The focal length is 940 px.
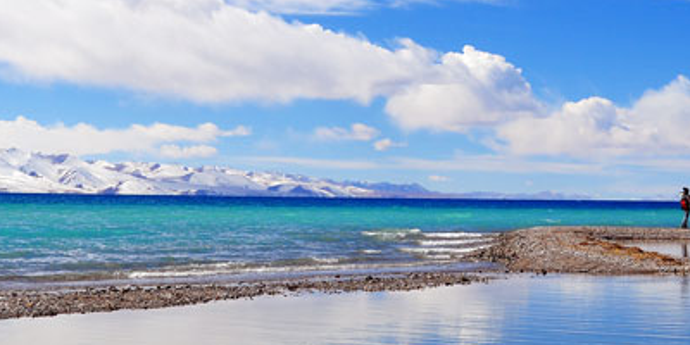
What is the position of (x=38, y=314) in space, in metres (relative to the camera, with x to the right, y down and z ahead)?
(-5.98, 2.79, 18.72)

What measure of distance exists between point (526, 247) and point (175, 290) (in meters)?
19.6

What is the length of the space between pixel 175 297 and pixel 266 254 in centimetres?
1981

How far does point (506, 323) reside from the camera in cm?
1684

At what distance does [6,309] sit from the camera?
63.7 feet

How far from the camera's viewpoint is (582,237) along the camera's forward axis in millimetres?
45319

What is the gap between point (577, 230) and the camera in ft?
190

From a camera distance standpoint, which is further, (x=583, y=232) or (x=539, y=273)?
(x=583, y=232)

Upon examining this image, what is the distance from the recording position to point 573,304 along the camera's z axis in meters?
20.0

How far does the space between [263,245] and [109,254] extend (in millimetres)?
9575

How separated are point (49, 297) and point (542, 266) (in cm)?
1676

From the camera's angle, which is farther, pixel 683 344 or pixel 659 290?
pixel 659 290

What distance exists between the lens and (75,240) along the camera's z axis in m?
51.3

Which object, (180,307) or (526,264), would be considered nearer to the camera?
(180,307)

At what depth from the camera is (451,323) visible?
55.4ft

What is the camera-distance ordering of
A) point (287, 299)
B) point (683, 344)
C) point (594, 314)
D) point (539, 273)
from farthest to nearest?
1. point (539, 273)
2. point (287, 299)
3. point (594, 314)
4. point (683, 344)

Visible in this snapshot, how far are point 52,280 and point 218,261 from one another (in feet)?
30.1

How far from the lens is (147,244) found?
49202 mm

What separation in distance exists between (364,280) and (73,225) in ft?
171

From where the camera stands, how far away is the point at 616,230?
61121mm

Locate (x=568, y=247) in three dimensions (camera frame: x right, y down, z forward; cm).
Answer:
(865, 291, 3596)

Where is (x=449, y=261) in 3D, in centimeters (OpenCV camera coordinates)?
(433, 368, 3872)

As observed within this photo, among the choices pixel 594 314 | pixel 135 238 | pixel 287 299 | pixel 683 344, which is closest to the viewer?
pixel 683 344
